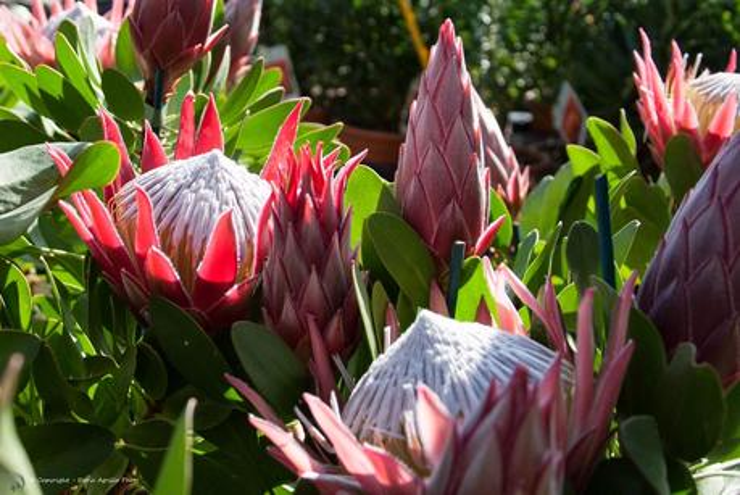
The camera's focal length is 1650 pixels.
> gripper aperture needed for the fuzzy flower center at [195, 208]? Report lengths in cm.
6.8
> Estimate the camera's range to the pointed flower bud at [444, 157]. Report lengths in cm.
77.7
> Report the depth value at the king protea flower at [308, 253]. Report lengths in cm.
72.8
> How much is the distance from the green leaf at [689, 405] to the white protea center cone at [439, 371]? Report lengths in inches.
4.0
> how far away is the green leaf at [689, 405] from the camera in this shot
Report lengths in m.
0.655
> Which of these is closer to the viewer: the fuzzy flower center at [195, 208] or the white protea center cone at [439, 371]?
white protea center cone
